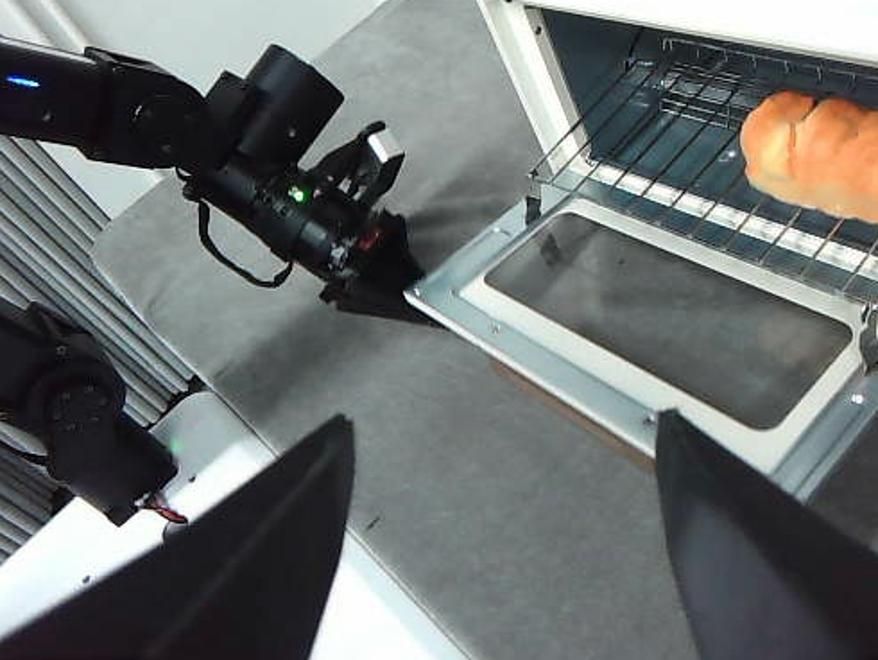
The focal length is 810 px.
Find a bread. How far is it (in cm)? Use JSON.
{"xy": [834, 156], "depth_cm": 41.4}
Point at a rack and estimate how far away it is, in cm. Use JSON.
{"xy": [651, 147], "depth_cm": 61.7}
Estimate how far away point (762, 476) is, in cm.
10.0
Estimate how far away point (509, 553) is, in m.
0.466
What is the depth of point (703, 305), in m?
0.537
